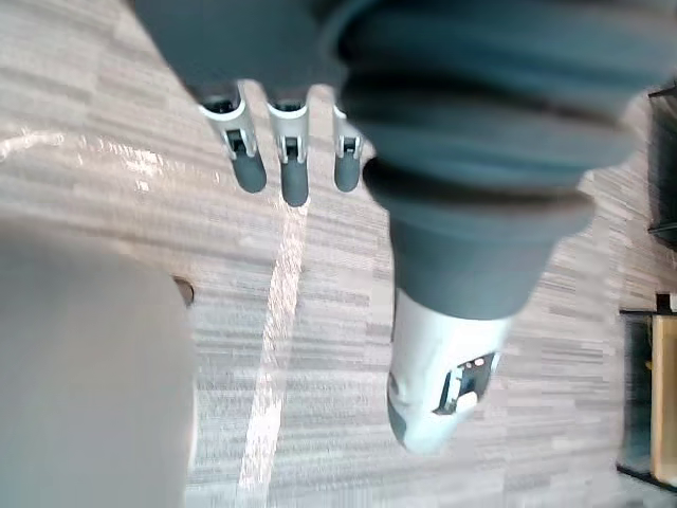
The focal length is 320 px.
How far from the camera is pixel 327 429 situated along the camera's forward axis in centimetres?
62.7

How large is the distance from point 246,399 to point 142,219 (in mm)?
351

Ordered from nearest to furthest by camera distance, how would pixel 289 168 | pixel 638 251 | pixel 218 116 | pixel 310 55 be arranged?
1. pixel 310 55
2. pixel 218 116
3. pixel 289 168
4. pixel 638 251

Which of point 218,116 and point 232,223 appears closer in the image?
point 218,116

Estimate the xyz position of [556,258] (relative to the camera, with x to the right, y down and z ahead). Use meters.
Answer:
(0.671, -0.011, 1.011)

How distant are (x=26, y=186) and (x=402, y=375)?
620 millimetres

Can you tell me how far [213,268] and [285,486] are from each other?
41.7cm

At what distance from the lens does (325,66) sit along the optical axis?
0.066 m

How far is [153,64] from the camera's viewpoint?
55.0 centimetres

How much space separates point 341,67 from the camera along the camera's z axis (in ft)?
0.210

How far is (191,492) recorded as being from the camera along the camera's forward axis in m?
0.517

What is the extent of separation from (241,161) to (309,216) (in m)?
0.498

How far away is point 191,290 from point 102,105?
0.326 m

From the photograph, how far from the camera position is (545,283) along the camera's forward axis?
0.973 meters

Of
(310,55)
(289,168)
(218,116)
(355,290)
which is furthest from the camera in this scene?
(355,290)

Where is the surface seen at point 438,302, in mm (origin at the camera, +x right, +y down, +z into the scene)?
(22, 9, 75)

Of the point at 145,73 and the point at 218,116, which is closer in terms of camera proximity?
the point at 218,116

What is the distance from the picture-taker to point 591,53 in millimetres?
41

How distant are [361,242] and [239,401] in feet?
1.263

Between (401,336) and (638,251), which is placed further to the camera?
(638,251)

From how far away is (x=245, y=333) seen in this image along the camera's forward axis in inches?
22.59

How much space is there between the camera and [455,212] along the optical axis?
6.0 centimetres

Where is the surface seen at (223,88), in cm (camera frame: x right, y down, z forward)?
(-3.2, -4.6, 8.5)
